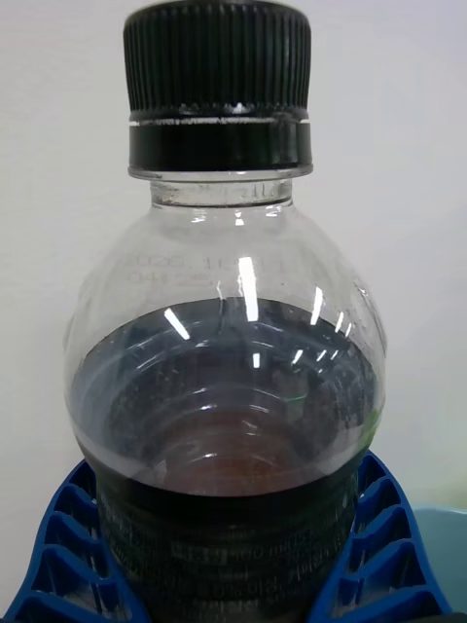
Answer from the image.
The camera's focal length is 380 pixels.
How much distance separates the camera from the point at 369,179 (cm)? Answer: ~22 cm.
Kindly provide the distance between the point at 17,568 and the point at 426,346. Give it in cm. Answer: ~29 cm.
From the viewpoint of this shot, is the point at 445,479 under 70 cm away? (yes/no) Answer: Yes.
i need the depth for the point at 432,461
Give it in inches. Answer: ~12 in.
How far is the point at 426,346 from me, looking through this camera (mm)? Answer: ~261 mm.
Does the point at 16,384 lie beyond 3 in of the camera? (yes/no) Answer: Yes.
